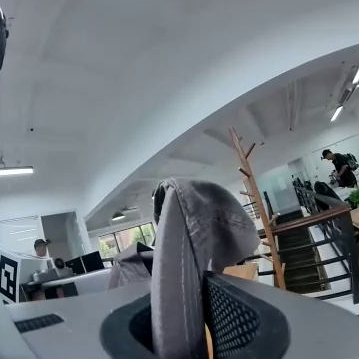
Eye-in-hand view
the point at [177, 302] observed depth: 2.3 inches.
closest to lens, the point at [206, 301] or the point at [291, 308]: The point at [291, 308].
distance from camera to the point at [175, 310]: 2.2 inches.
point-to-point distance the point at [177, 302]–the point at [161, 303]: 0.3 inches.
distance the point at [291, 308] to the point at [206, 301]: 2.0 inches.
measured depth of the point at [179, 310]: 2.2 inches.
